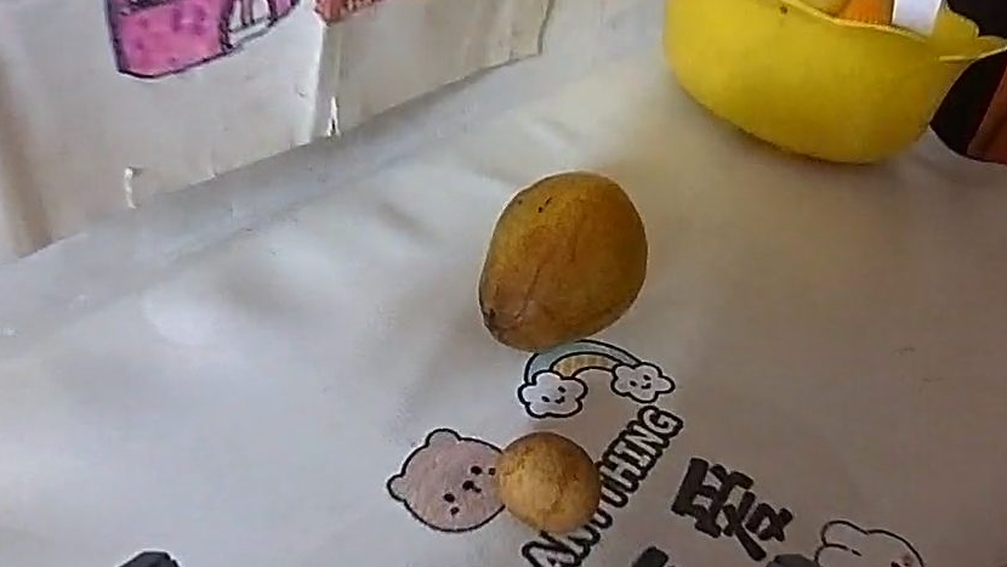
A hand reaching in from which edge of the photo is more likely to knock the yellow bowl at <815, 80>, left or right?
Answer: Right.
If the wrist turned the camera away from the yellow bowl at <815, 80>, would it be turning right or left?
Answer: Left.
